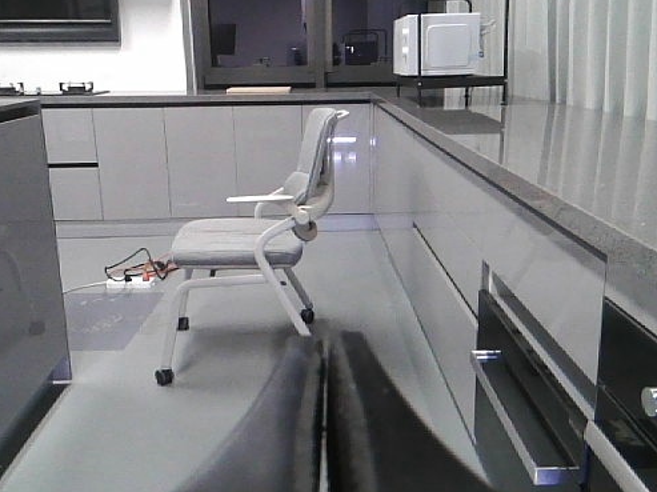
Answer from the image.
pixel (393, 355) depth value (cm) ... 240
measured depth of pixel (107, 360) (cm) ... 237
which farther pixel (307, 311) or pixel (299, 238) ... pixel (307, 311)
